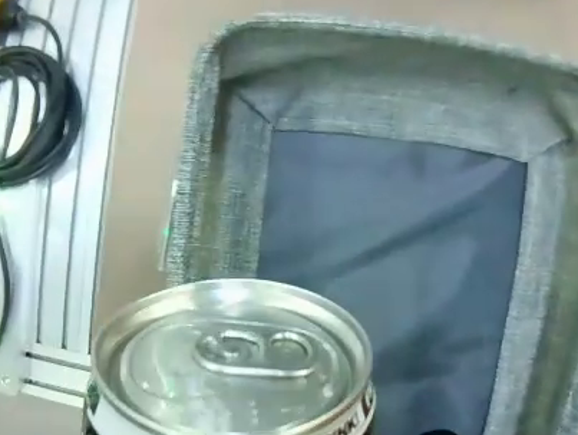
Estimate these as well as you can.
the surface at (95, 249) depth (from camera) ... 47.1 cm
z offset the surface at (40, 16) from the surface at (257, 292) ... 33.9 cm
the surface at (224, 303) camera distance ... 12.6 cm
measured depth of the surface at (372, 338) ... 30.7 cm
the surface at (386, 147) camera range ... 30.5 cm
distance from camera to the surface at (347, 66) ... 28.1 cm
